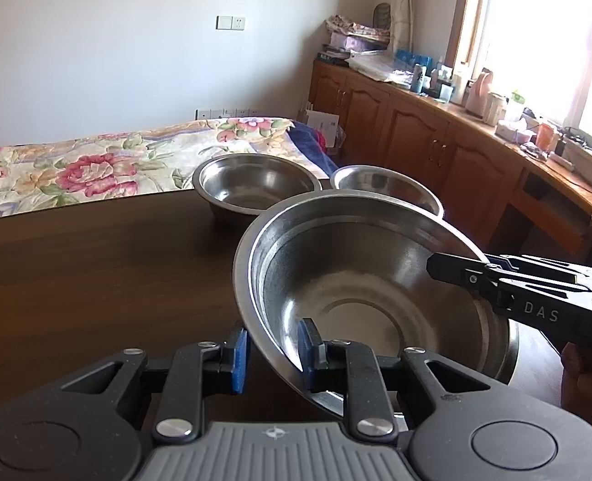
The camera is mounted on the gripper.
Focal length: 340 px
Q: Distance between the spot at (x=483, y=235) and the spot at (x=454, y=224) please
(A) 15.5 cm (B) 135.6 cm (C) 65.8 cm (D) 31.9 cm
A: A
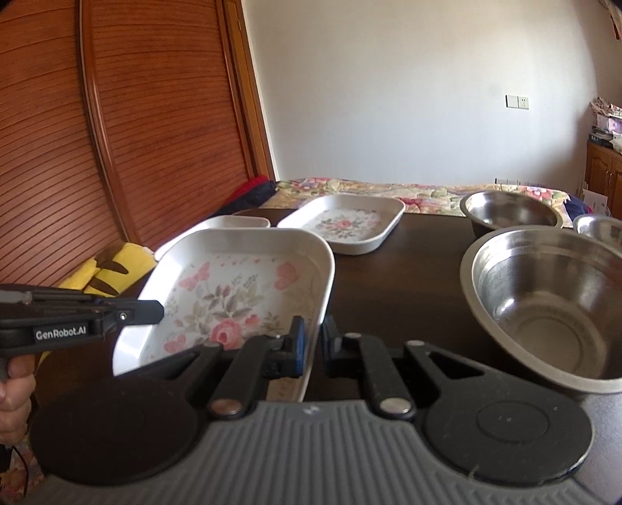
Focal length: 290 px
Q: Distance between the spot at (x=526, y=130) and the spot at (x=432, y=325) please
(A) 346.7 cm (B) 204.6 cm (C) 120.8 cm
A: B
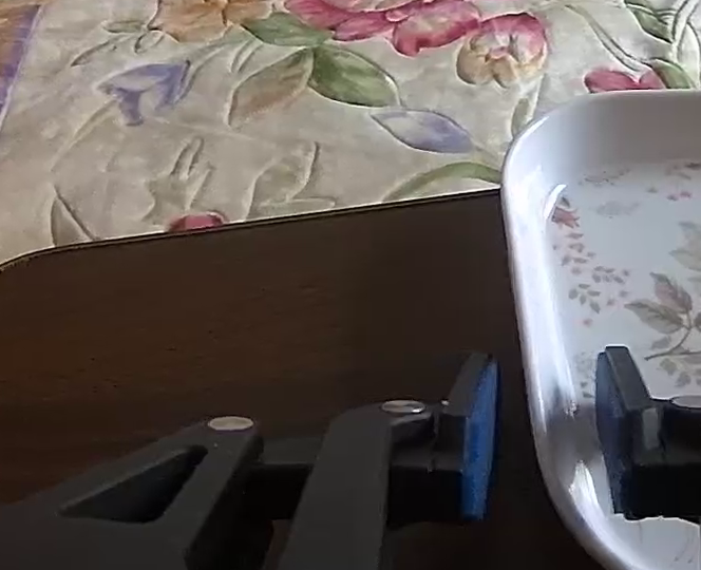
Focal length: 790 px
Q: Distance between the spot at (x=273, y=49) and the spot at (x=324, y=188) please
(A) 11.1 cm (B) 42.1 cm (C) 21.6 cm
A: C
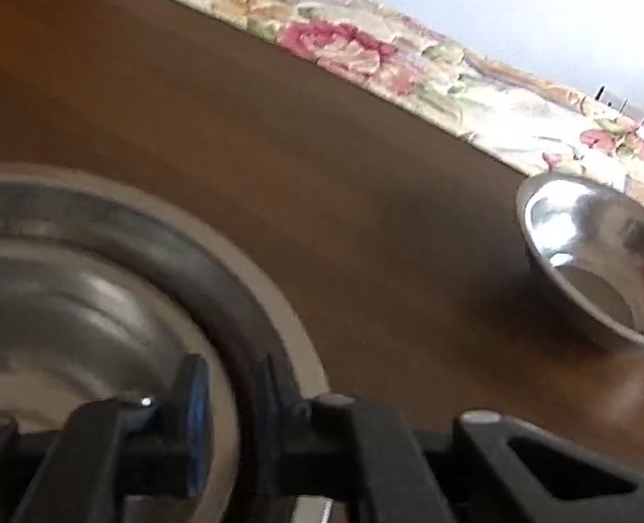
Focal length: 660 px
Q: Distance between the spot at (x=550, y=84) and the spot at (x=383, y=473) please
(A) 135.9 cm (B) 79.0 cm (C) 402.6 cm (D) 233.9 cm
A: A
